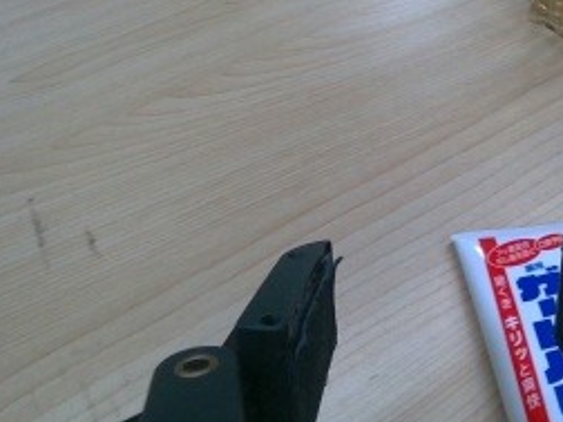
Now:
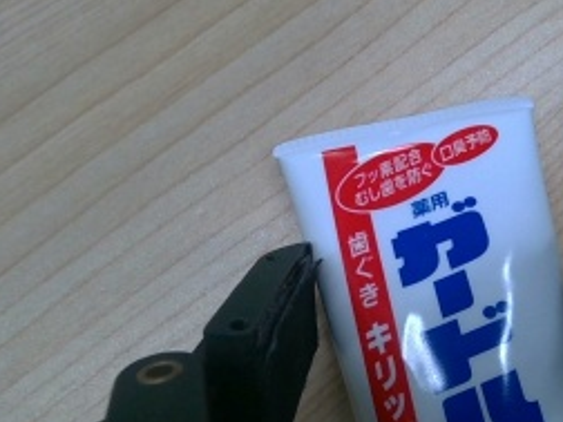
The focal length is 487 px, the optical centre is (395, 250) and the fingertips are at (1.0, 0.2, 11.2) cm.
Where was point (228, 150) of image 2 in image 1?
[420, 237]
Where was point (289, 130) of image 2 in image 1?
[455, 229]
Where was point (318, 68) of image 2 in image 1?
[470, 201]
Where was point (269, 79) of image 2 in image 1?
[445, 203]
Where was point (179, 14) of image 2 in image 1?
[400, 170]
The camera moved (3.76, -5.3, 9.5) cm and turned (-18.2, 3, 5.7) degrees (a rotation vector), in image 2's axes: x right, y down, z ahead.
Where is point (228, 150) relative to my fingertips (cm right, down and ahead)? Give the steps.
In image 1: (420, 237)
Lens distortion: small
Without the rotation = (420, 237) rotated by (18.2, -3, -5.7) degrees = (385, 74)
Parallax in x = 385 - 228 = 157 px
Pixels from centre = 385 - 395 = -10 px
Depth = (focal length × move right - pixels from centre × move ahead) / parallax = (487 × 3.76 - (-10) × 9.5) / 157 = (1831.12 - (-95)) / 157 = 1926.12 / 157 = 12.3 cm
Right of the camera = (x - centre x) × depth / focal length = (228 - 395) × 12.3 / 487 = -4.2 cm
Down from the camera = (y - centre y) × depth / focal length = (150 - 250) × 12.3 / 487 = -2.5 cm
From the fingertips = (right, down, depth) - fingertips = (-4.2, -2.5, 12.3) - (1.0, 0.2, 11.2) = (-5.2, -2.7, 1.1) cm
Between the fingers? no
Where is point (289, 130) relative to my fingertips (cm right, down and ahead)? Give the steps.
In image 1: (455, 229)
Lens distortion: small
Without the rotation = (455, 229) rotated by (18.2, -3, -5.7) degrees = (422, 62)
Parallax in x = 422 - 289 = 133 px
Pixels from centre = 422 - 395 = 27 px
Depth = (focal length × move right - pixels from centre × move ahead) / parallax = (487 × 3.76 - 27 × 9.5) / 133 = (1831.12 - 256.5) / 133 = 1574.62 / 133 = 11.8 cm
Right of the camera = (x - centre x) × depth / focal length = (289 - 395) × 11.8 / 487 = -2.6 cm
Down from the camera = (y - centre y) × depth / focal length = (130 - 250) × 11.8 / 487 = -2.9 cm
From the fingertips = (right, down, depth) - fingertips = (-2.6, -2.9, 11.8) - (1.0, 0.2, 11.2) = (-3.6, -3.1, 0.6) cm
Between the fingers? no
